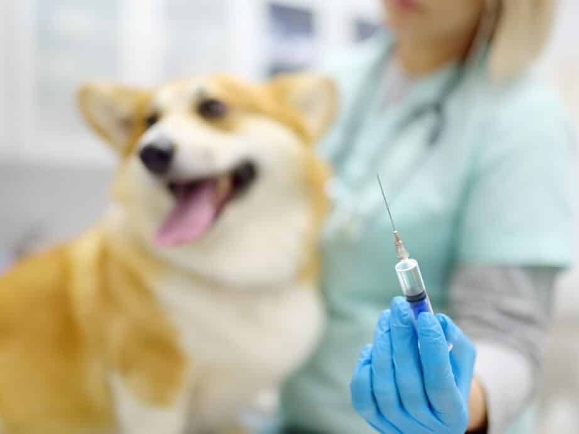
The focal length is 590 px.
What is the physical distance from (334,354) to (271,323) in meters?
0.12

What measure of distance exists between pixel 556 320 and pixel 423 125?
4.05ft

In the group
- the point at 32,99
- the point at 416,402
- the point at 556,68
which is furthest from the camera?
the point at 556,68

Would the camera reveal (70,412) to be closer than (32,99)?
Yes

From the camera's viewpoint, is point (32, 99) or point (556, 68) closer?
point (32, 99)

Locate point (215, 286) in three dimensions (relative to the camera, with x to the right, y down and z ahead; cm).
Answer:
(-9, 9, 75)

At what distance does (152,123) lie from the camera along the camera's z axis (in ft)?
2.39

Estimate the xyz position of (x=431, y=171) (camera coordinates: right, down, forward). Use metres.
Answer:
(0.19, -0.06, 0.77)

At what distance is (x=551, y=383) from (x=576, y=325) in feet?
0.79

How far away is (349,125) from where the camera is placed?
0.91 meters

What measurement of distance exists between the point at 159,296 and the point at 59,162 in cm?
129

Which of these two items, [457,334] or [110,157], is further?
[110,157]

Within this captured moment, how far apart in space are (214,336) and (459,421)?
1.20 ft

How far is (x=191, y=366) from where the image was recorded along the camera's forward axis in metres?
0.70

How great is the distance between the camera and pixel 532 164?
0.72 m

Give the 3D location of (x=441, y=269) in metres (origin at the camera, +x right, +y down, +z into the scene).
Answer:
(0.20, 0.07, 0.77)

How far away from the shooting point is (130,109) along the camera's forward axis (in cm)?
75

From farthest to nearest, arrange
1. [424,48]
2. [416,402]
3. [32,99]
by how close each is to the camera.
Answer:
[32,99], [424,48], [416,402]

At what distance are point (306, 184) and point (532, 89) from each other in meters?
0.32

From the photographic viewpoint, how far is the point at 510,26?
2.51 ft

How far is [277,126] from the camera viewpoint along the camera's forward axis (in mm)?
767

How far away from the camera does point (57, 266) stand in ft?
2.54

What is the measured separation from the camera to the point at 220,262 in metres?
0.73
